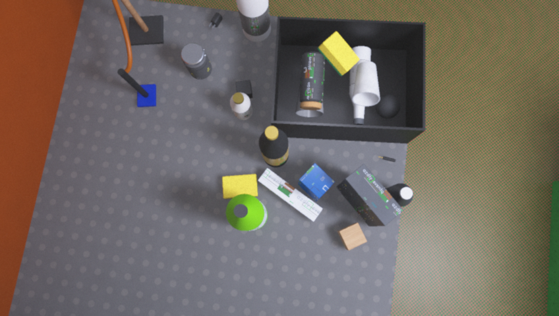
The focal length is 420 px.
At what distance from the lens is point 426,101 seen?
6.856 ft

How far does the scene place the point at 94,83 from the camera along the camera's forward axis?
51.68 inches

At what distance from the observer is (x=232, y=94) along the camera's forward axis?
129.6 centimetres

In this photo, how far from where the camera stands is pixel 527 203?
1996 millimetres

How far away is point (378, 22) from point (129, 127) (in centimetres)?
78.8

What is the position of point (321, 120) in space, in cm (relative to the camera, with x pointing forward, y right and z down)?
(127.3, 12.6, -11.4)

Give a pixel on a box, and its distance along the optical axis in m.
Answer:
(369, 197), 1.025 m

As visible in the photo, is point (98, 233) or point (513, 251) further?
point (513, 251)

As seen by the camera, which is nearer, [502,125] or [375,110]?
[375,110]

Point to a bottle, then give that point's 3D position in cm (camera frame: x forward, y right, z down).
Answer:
(246, 212), at (92.6, -7.3, 12.1)

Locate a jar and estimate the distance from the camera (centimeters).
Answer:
(196,60), 118.7 centimeters

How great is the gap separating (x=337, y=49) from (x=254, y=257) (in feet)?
2.059

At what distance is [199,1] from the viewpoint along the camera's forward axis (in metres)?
2.207

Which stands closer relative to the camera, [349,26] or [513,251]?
[349,26]

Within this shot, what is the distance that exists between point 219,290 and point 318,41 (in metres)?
0.789

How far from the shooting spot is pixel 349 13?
7.141 ft

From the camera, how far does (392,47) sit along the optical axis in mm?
1286

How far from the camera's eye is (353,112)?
4.181 feet

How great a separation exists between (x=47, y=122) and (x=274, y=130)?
29.15 inches

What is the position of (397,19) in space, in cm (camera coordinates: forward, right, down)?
(216.5, 60.7, -71.1)
